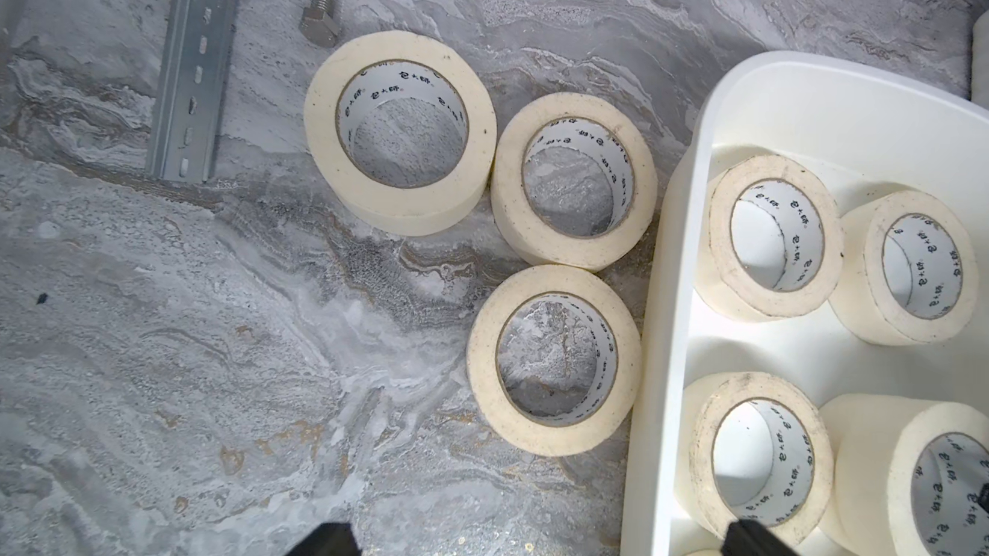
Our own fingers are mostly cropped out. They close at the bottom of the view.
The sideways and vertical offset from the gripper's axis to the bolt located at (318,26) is 14.7 cm to the left and 13.0 cm up.
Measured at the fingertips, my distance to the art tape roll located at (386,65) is 27.7 cm.
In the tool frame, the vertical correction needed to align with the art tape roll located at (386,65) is 10.7 cm up.
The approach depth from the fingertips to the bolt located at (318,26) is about 26.0 cm.
